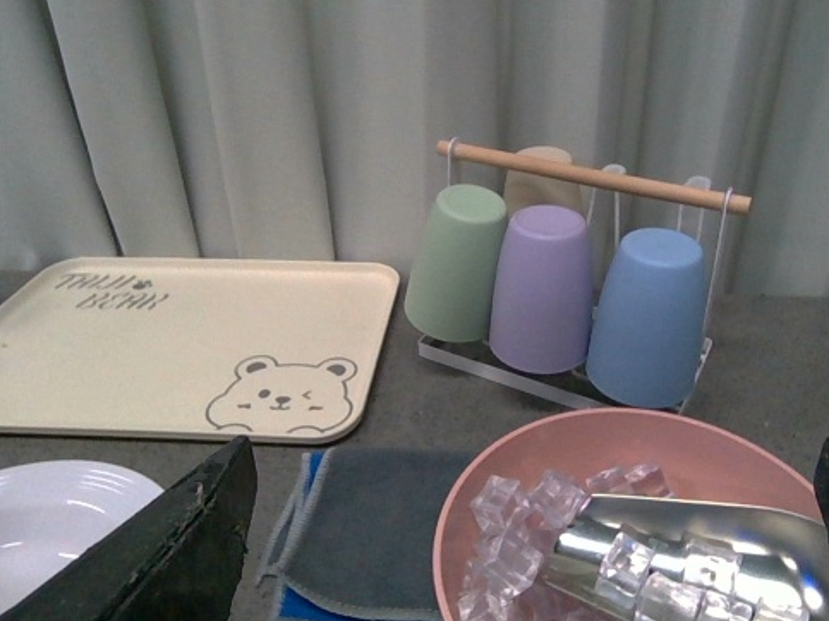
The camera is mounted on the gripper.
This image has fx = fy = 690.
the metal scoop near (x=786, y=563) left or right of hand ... Right
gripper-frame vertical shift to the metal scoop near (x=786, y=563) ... Down: 18 centimetres
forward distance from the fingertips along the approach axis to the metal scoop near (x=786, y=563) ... 13 centimetres
